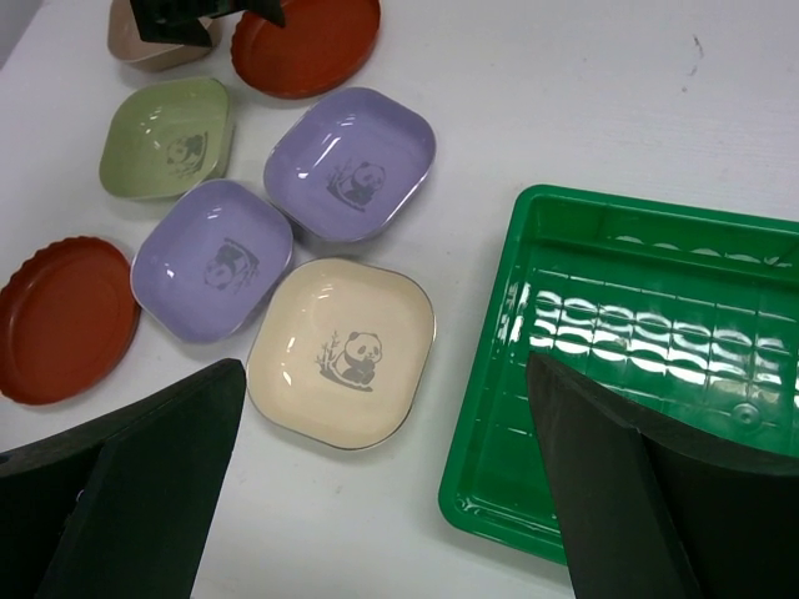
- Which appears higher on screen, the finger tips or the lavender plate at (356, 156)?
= the lavender plate at (356, 156)
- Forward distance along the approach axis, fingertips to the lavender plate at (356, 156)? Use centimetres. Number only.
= 33.7
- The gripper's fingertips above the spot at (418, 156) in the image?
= no
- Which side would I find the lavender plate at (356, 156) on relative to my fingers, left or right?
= left
